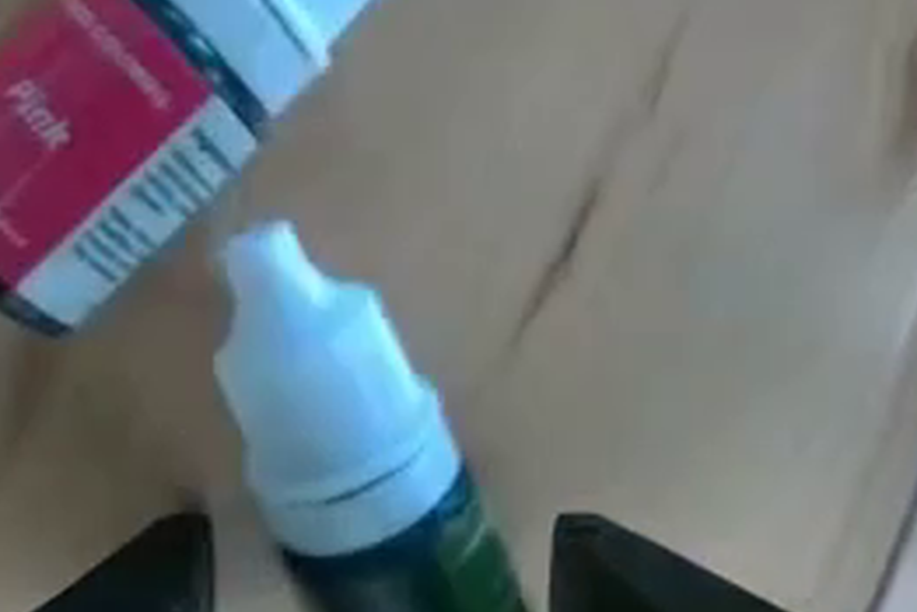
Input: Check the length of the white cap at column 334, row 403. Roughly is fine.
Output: 27 millimeters
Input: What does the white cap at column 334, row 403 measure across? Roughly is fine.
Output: 15 millimeters
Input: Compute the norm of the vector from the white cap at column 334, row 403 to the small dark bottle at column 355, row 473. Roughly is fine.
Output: 6 millimeters
